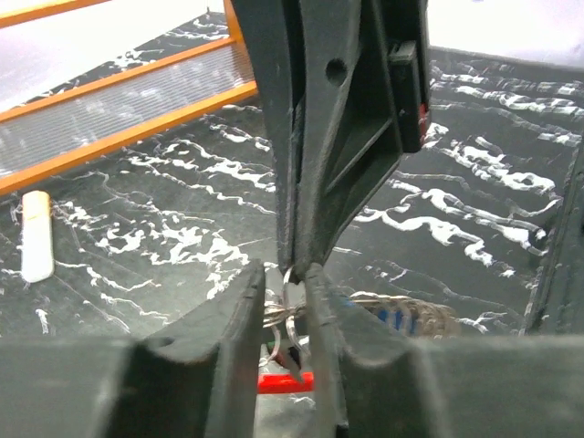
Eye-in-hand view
1. Find how much deeper the spot at pixel (111, 101) is than the spot at pixel (310, 247) in this image. (in cm) Reply in plain English.
The camera's distance to the spot at pixel (111, 101) is greater than its distance to the spot at pixel (310, 247) by 40.1 centimetres.
2. Find how much deeper the spot at pixel (258, 208) is than the spot at pixel (335, 227) in this image. (in cm) Reply in plain English.
The camera's distance to the spot at pixel (258, 208) is greater than its distance to the spot at pixel (335, 227) by 21.5 centimetres.
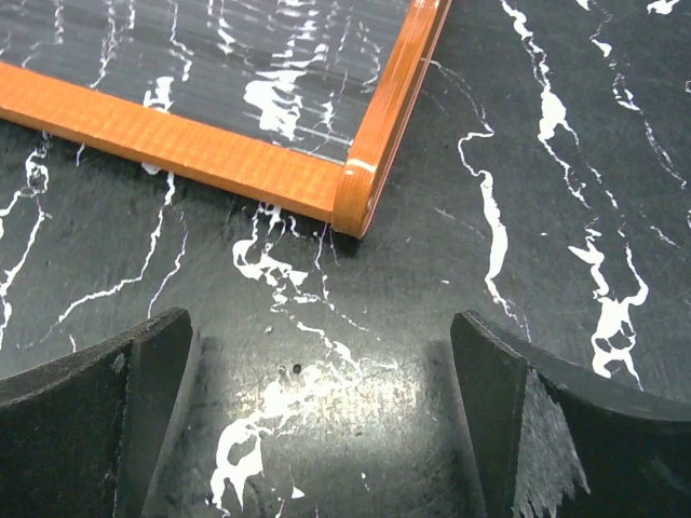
3. Find how much deeper the spot at pixel (585, 56) is than the spot at pixel (89, 242) in this image. (in cm) Reply in plain English.
The camera's distance to the spot at pixel (585, 56) is greater than its distance to the spot at pixel (89, 242) by 4.6 centimetres.
